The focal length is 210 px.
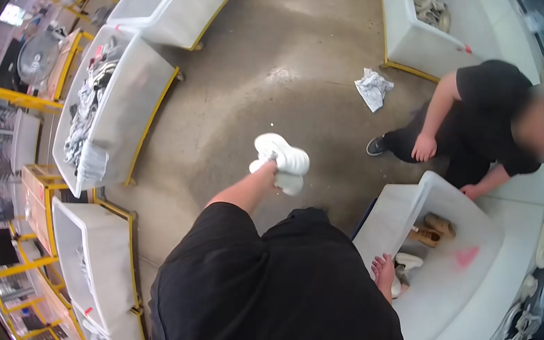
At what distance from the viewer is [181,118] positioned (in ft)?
5.76

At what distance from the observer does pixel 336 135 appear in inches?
59.78

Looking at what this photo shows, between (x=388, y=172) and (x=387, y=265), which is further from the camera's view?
(x=388, y=172)

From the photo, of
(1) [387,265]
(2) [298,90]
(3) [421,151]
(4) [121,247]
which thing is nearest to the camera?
(1) [387,265]

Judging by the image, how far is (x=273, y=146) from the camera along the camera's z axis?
2.657ft

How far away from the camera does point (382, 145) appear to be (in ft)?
4.63

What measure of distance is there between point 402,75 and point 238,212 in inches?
67.83

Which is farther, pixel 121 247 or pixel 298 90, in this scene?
pixel 121 247

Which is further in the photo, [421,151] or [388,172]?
[388,172]

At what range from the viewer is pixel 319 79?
5.195 feet

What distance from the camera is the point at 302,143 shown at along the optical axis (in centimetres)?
154.7

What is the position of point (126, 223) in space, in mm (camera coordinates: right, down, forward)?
(-1536, 575, 1809)

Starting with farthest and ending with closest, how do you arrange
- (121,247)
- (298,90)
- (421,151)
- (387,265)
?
(121,247)
(298,90)
(421,151)
(387,265)

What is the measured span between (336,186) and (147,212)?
178.8cm

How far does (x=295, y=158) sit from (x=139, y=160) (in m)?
1.77

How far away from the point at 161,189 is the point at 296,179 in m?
1.50

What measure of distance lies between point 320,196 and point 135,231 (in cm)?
193.6

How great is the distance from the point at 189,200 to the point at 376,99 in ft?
5.76

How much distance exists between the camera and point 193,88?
172.7 centimetres

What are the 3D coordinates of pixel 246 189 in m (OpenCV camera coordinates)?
(-0.067, 0.053, 0.567)

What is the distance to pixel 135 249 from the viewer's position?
6.185ft

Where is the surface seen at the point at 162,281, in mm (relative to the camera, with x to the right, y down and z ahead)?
(-124, 127, 194)

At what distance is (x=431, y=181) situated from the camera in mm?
689
